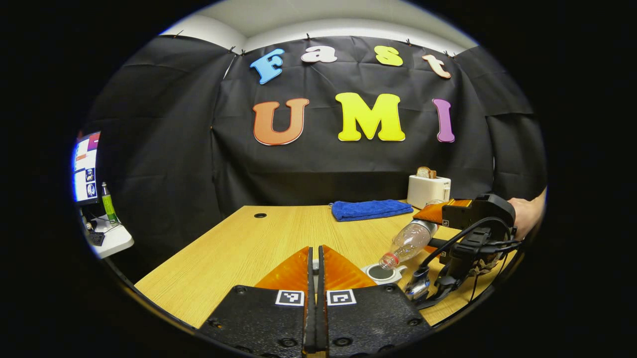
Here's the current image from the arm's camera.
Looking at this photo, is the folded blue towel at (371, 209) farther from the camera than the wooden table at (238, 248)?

Yes.

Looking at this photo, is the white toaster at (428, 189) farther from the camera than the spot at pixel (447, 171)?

No.

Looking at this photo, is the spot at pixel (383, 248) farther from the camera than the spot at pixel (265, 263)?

Yes.

